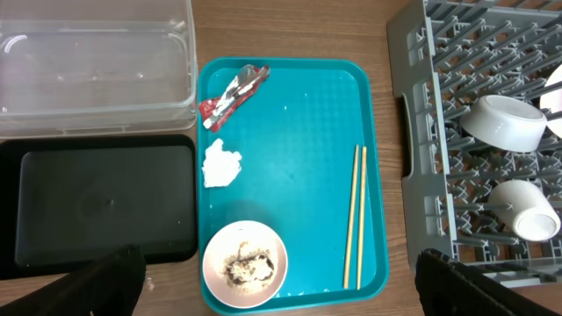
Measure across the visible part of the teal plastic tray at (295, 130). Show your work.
Physical span ≈ 30.5 cm
Edges: (197, 187), (379, 177)
Apparent span = √((379 - 197)² + (187 - 177)²) = 182 px
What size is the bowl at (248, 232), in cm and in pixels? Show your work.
Physical span ≈ 12.1 cm
Edges: (214, 295), (276, 233)
Apparent span = √((276 - 214)² + (295 - 233)²) = 88 px
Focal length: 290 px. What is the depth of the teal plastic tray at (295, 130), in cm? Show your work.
Depth = focal length · physical span / apparent span = 290 · 30.5 / 182 = 48.6 cm
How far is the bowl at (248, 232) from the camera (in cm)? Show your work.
Depth = focal length · physical span / apparent span = 290 · 12.1 / 88 = 39.9 cm
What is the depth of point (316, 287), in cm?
46.2
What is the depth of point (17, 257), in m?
0.400
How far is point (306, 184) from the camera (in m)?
0.485
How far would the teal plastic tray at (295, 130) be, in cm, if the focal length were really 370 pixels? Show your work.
Depth = focal length · physical span / apparent span = 370 · 30.5 / 182 = 62.0 cm
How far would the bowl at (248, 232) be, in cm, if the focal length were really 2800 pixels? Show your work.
Depth = focal length · physical span / apparent span = 2800 · 12.1 / 88 = 385.0 cm
